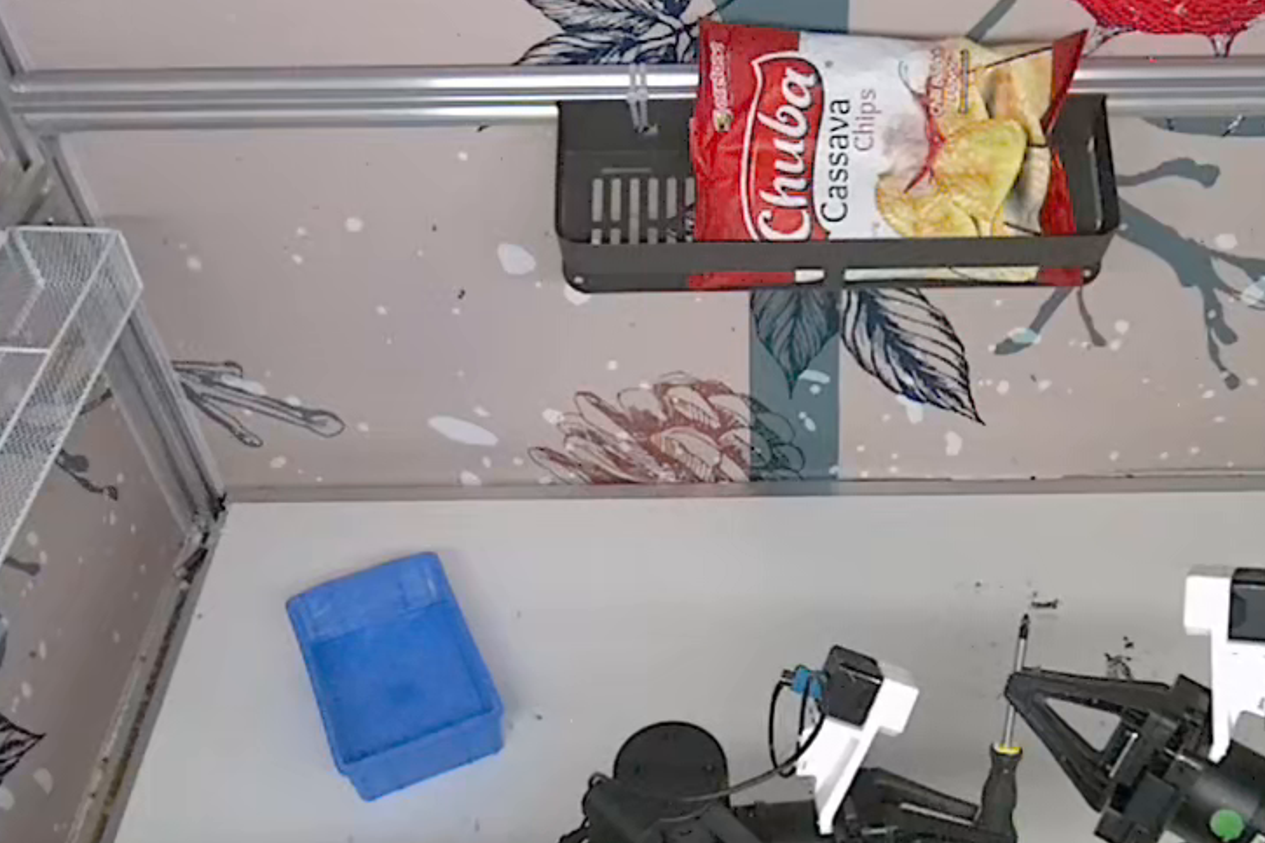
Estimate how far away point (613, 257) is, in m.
0.94
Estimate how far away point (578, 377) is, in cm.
119.0
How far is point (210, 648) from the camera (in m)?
1.13
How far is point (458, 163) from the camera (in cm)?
102.2
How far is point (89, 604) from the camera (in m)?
1.18
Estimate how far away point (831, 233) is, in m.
0.90
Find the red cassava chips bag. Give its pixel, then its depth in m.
(796, 133), 0.887 m
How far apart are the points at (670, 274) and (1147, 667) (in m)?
0.53
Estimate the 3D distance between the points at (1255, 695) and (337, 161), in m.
0.81
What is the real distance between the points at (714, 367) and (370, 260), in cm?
31.7
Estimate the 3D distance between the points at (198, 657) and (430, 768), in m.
0.27
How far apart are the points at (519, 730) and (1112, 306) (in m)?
0.64
